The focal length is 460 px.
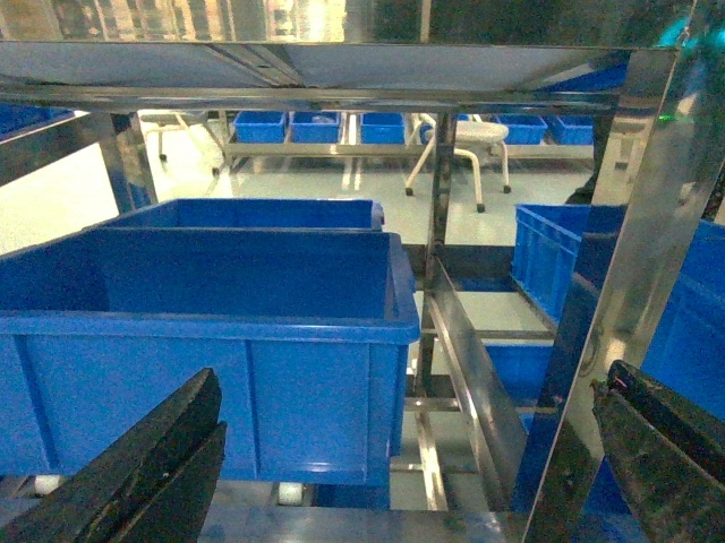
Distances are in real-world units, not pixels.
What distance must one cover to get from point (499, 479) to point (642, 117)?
394mm

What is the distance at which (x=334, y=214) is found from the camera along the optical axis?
0.993m

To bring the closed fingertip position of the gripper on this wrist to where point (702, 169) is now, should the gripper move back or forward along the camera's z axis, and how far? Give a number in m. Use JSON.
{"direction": "forward", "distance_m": 0.113}

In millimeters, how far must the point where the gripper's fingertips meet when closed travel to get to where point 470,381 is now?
556

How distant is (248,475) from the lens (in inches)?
16.34

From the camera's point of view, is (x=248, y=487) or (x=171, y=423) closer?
(x=171, y=423)

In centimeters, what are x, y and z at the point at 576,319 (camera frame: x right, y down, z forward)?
(12.1, 2.2, 27.2)

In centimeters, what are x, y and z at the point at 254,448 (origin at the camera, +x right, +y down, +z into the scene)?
(-10.4, 14.6, 40.0)

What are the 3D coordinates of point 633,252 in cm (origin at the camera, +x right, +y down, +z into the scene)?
(13.4, -1.5, 23.5)

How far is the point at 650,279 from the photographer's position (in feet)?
0.798

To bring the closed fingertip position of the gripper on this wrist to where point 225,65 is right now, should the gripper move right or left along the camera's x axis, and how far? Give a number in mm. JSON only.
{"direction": "left", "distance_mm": 103}

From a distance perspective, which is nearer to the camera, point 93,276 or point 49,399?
point 49,399

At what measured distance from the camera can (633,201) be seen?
0.222 meters

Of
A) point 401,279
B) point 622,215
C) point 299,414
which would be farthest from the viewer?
point 401,279

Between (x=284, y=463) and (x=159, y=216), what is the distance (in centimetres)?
70.2

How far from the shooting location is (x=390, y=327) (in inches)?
13.90

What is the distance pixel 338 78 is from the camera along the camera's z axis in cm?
37.9

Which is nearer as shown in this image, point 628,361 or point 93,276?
point 628,361

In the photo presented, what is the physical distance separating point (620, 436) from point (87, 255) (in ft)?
2.451

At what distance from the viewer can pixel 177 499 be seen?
8.4cm

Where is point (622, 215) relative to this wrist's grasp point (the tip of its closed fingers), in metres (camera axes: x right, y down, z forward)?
(0.116, -0.056, 0.128)

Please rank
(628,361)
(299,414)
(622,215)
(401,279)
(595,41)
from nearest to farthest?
(595,41) → (622,215) → (628,361) → (299,414) → (401,279)

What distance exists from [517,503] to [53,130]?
941 millimetres

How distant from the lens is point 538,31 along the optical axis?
18.7 centimetres

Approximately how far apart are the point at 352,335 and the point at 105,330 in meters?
0.192

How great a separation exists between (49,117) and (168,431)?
1.009m

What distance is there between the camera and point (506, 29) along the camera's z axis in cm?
18.6
